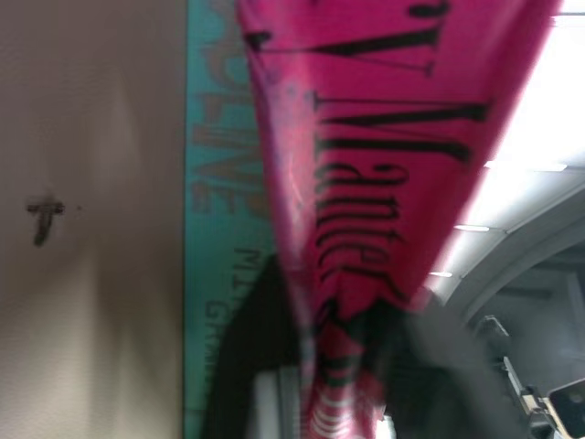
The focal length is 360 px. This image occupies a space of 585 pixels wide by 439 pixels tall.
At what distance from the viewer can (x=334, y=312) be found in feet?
0.226

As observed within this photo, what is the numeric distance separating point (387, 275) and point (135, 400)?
0.067m

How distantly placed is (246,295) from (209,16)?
0.214ft

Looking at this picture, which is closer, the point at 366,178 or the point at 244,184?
the point at 366,178

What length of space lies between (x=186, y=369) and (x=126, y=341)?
0.027 metres

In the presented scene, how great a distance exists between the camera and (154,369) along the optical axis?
0.295ft

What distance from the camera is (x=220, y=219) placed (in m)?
0.092

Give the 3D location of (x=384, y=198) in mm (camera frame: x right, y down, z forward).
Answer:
(16, -4, 63)

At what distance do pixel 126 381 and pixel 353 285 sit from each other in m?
0.059

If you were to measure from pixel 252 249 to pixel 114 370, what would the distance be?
1.63 inches

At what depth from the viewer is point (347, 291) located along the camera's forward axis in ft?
0.219

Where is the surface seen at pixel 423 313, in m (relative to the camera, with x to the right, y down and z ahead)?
(0.025, 0.018, 0.068)

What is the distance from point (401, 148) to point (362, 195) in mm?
10

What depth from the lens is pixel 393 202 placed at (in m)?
0.063

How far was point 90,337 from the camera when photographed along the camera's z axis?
0.244 ft

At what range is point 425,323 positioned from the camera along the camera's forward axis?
6.6 centimetres

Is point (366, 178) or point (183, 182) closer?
point (366, 178)

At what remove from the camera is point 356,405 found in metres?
0.078

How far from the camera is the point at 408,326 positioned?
0.065m

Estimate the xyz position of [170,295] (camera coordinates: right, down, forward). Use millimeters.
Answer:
(-31, 19, 91)
